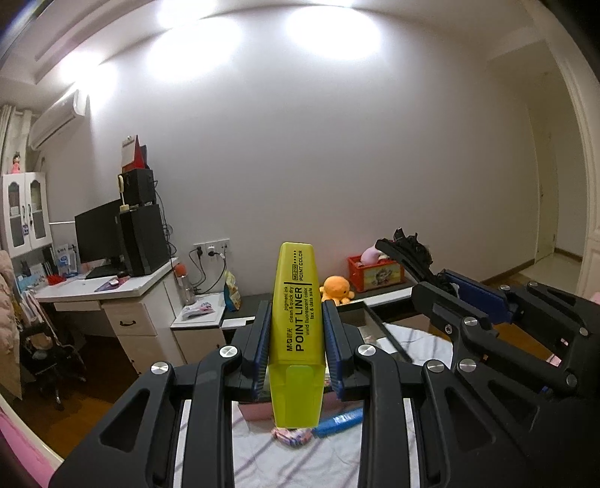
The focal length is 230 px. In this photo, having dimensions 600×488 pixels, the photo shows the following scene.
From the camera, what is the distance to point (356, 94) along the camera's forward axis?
4.093ft

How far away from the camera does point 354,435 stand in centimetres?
23.4

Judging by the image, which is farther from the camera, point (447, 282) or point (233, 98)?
point (233, 98)

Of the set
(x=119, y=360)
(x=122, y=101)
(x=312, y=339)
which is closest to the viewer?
(x=312, y=339)

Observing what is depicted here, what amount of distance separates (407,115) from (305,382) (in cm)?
175.8

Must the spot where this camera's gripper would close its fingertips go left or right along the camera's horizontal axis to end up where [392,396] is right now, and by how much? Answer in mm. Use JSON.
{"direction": "right", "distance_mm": 30}

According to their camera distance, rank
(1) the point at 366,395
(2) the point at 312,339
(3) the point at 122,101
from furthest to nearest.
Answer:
(3) the point at 122,101
(2) the point at 312,339
(1) the point at 366,395

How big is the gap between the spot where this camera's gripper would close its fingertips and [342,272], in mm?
1405

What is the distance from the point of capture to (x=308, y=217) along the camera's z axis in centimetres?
139.8

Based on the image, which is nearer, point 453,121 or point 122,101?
point 122,101

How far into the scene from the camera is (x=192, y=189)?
1288mm

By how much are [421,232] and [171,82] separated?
6.781ft

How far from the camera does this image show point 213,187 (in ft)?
4.27

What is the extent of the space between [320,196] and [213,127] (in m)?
0.80

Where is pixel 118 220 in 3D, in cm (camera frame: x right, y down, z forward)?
(-92.8, -14.1, 95.7)

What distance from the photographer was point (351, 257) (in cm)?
146.2

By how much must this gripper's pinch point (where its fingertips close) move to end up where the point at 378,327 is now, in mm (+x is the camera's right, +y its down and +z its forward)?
(170, 126, 292)

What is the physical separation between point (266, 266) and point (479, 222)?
1.83 m

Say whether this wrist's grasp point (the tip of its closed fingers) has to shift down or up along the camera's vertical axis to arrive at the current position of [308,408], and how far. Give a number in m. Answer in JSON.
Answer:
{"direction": "down", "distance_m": 0.042}

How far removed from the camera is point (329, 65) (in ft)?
3.88

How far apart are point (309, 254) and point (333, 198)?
1308 mm

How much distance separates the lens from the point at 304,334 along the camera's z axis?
99 millimetres

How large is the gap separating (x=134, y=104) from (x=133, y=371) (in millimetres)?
1913

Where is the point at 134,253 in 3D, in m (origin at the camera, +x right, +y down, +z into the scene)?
(-0.842, 0.033, 1.010)

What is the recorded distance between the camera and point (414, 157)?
4.511 ft

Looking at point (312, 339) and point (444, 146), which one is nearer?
point (312, 339)

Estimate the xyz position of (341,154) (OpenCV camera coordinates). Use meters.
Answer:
(0.293, -0.577, 1.331)
